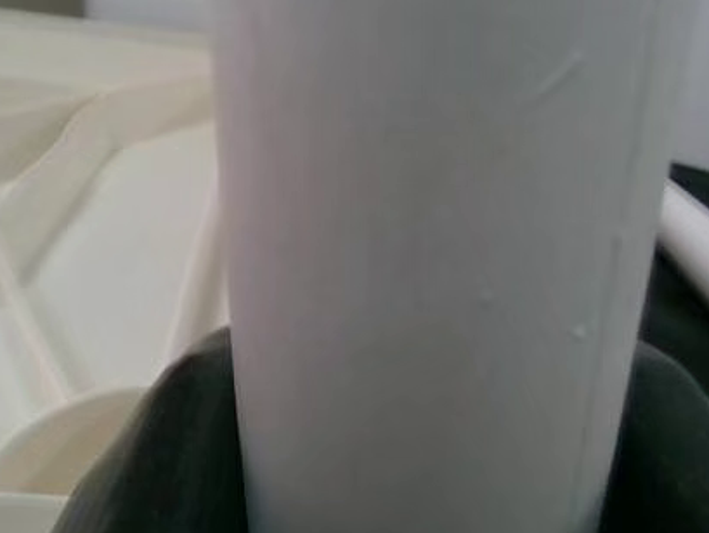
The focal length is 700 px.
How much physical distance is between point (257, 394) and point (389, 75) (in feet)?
0.095

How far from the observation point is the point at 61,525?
59 mm

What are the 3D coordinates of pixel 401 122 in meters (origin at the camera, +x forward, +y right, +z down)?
(0.052, 0.003, -0.010)

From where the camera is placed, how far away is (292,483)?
0.199ft

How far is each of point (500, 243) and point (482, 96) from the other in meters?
0.011

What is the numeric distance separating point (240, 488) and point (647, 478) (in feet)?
0.117

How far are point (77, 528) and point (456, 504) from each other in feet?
0.103

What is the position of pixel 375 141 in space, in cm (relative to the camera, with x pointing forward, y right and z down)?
(5.2, 0.2, -0.9)

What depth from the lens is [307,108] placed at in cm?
5.4

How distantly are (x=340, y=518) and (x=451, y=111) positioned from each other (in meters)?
0.034

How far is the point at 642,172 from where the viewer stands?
5.6cm

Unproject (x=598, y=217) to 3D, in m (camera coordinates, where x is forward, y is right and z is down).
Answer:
(0.055, 0.019, -0.004)

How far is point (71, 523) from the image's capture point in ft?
0.191

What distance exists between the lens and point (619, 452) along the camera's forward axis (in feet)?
0.204

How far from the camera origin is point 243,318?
2.41 inches

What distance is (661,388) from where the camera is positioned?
0.066m

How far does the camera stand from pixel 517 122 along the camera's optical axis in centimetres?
5.2

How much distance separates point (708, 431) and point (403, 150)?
37 millimetres
